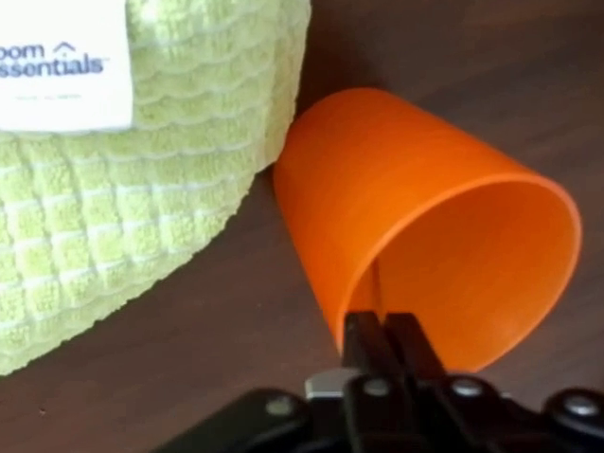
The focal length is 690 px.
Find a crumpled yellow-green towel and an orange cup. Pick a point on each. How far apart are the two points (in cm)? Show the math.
Crumpled yellow-green towel: pixel (73, 208), depth ≈ 17.8 cm
Orange cup: pixel (366, 181), depth ≈ 18.6 cm
Offset across the image ≈ 7.7 cm
Depth offset = 18.6 - 17.8 = 0.8 cm
Total distance = √(offset across the image² + depth offset²) = √(7.7² + 0.8²) = 7.7 cm
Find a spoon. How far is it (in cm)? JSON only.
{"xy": [375, 287], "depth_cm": 23.2}
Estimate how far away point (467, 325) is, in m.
0.22
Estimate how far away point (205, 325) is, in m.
0.28
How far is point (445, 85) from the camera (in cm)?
25.0
